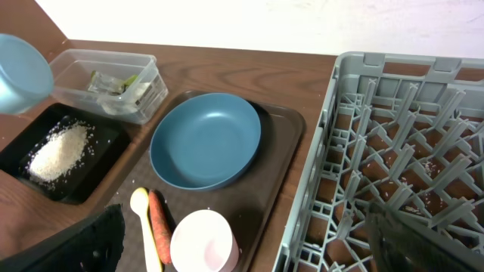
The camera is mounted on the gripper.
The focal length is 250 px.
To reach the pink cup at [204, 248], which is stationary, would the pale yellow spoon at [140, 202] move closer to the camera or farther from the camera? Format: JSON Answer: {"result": "closer"}
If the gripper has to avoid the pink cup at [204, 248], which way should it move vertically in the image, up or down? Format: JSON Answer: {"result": "up"}
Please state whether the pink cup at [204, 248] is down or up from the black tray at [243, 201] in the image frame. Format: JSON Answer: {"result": "down"}
